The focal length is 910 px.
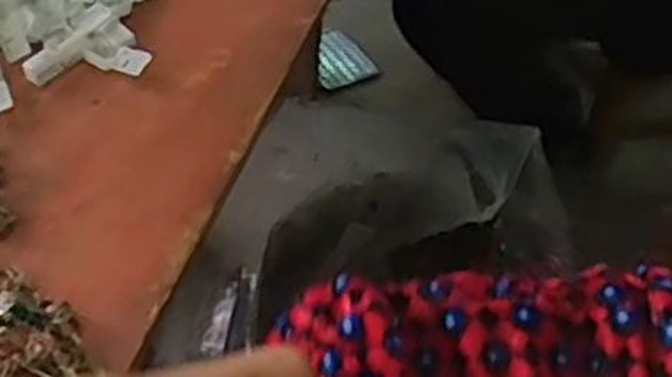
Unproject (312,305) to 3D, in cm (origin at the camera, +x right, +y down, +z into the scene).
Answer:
(-1.1, 4.8, 38.1)

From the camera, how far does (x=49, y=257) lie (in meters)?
0.527

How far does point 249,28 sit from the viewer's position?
2.236ft

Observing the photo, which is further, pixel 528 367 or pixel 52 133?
pixel 52 133

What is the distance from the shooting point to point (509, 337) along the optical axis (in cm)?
35.8

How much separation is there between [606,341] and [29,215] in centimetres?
34.4

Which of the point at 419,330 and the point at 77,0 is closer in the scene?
the point at 419,330

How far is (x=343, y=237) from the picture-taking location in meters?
0.956

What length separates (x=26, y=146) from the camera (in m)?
0.587

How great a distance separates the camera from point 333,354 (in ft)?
1.112

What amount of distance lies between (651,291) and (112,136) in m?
0.352

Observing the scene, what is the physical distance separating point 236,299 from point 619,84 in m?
0.595

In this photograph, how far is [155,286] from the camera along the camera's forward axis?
1.711 ft

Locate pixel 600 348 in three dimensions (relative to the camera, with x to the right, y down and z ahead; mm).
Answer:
(100, 61, 373)

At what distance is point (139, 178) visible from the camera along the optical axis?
0.579 m

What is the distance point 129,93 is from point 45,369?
225 millimetres

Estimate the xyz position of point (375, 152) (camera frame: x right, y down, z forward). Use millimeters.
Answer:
(56, -56, 1416)

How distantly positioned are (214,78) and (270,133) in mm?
689

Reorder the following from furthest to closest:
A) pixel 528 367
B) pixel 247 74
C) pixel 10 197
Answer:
pixel 247 74, pixel 10 197, pixel 528 367

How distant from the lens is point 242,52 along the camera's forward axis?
66.2 centimetres

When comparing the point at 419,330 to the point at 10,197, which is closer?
the point at 419,330

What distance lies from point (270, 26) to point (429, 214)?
36.1 centimetres

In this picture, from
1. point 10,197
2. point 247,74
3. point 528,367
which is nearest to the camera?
point 528,367
